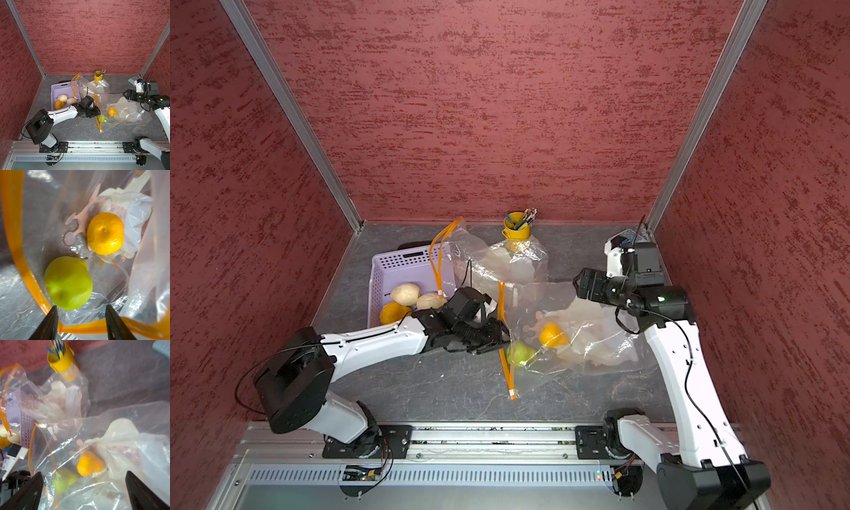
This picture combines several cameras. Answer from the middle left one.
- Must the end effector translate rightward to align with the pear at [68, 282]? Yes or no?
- No
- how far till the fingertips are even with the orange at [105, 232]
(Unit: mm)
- 111 mm along the approach axis.
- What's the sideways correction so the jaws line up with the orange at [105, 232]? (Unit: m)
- 0.043 m to the right or so.
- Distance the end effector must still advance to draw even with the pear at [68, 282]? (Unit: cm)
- Around 3.7 cm to go.
